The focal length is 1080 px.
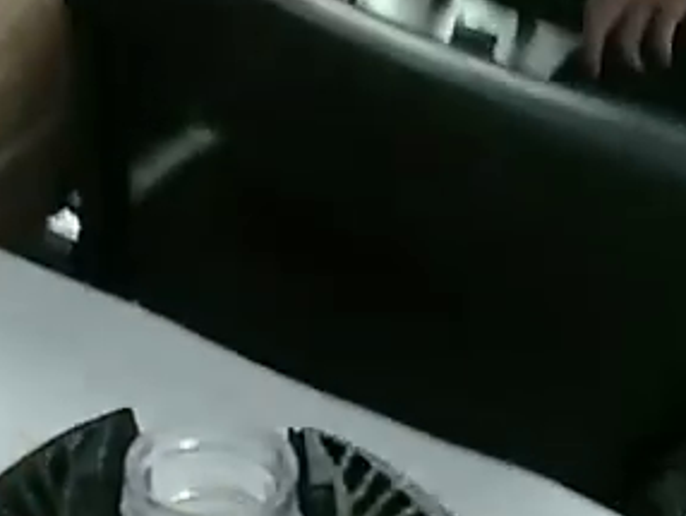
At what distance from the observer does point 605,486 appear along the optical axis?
0.628 meters

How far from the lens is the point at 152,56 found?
1.789 ft

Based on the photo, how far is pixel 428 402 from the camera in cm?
62.8

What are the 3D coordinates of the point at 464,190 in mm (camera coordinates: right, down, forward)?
(57, -32, 514)

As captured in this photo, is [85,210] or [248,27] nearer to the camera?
[248,27]

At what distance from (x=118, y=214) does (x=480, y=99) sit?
0.942 feet

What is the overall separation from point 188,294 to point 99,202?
0.080 meters

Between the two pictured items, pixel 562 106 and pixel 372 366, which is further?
pixel 372 366

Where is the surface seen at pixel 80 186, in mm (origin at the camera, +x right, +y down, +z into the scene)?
(-167, -46, 681)

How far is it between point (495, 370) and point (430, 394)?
4.4 centimetres

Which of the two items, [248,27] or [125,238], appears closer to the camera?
[248,27]

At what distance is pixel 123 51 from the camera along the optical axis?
559 millimetres

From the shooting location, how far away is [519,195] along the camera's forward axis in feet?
1.647

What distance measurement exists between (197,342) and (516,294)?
163 millimetres

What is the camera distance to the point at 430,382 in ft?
2.050

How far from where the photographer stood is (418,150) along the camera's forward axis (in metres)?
0.505

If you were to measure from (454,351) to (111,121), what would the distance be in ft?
0.777

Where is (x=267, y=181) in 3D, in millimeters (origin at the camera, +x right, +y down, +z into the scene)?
(-41, -41, 579)

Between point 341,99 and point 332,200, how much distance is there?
77 millimetres

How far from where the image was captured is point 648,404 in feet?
1.916

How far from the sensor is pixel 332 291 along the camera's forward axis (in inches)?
24.71
